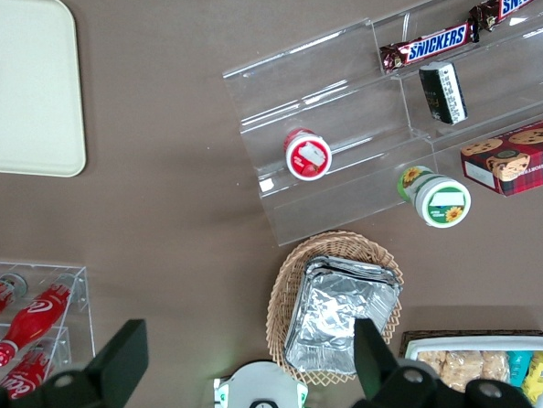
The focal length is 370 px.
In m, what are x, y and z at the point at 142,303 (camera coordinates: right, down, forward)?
(-0.231, 0.177, 0.658)

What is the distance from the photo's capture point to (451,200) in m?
0.374

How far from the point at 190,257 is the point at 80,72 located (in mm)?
329

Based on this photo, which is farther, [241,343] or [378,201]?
[241,343]

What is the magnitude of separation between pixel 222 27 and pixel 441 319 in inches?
25.06

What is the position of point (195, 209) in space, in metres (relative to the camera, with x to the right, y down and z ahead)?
(-0.126, 0.008, 0.604)

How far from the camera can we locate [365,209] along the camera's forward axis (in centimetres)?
51.3

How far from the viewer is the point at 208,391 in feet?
2.362

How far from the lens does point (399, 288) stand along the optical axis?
583 mm

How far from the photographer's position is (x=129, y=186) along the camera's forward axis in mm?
587

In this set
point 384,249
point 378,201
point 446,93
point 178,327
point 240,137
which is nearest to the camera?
point 446,93

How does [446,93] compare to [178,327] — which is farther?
[178,327]

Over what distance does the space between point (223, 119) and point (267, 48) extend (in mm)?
121

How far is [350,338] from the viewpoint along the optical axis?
1.974ft

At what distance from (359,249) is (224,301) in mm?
260

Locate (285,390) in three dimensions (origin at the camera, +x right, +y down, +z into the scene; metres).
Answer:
(0.026, 0.341, 0.673)

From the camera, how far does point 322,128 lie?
56.4cm

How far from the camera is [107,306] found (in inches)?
25.86

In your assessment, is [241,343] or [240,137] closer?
[240,137]

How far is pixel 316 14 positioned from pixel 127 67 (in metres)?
0.282

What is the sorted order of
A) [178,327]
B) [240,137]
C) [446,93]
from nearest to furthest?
1. [446,93]
2. [240,137]
3. [178,327]

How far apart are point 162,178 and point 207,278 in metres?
0.193

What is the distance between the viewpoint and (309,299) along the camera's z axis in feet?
1.862
